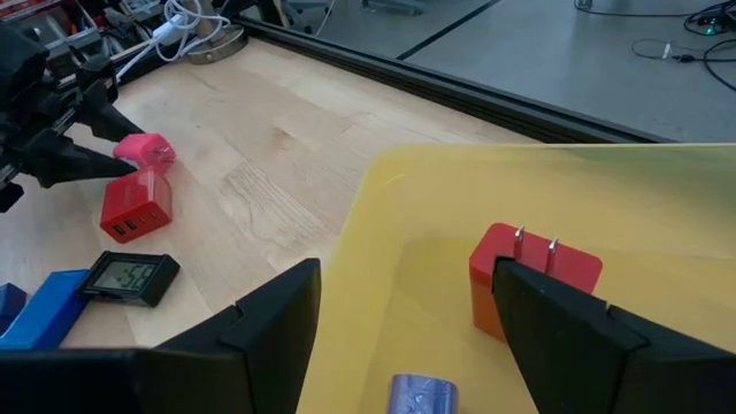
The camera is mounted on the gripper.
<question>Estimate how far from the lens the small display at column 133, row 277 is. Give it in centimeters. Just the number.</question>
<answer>25.6</answer>
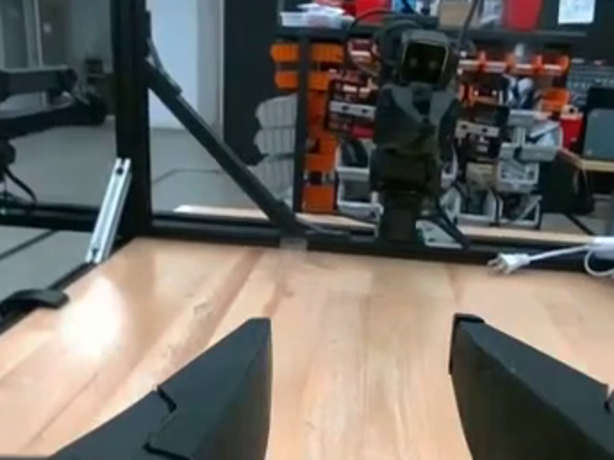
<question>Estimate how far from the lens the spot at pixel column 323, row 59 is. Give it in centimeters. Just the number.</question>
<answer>250.6</answer>
